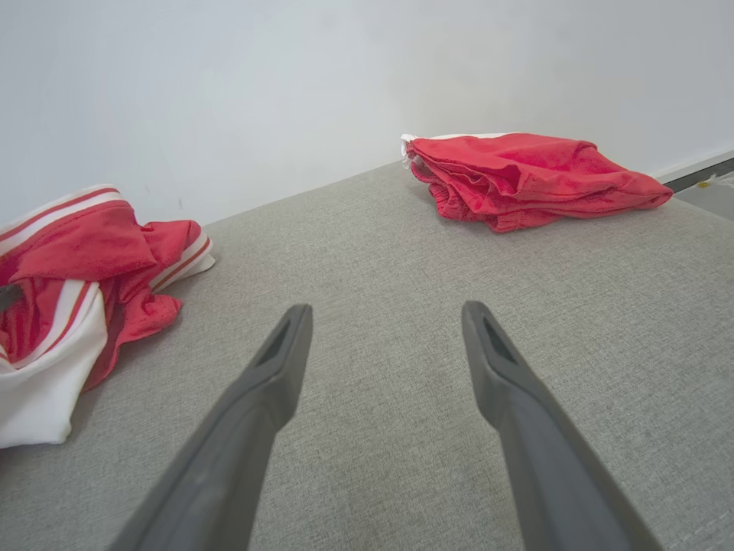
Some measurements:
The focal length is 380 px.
In this photo, of the garment at (64, 252) and pixel (446, 103), the more distant one is pixel (446, 103).
The distance from the camera to pixel (128, 78) minus the distance to pixel (441, 167) comes out to 25 cm.
Of pixel (631, 438) and pixel (310, 247), the lower depth value goes to pixel (631, 438).
By my estimate, pixel (85, 175) is 60 cm from the camera.
The range from the camera to pixel (396, 250) is 30 cm.
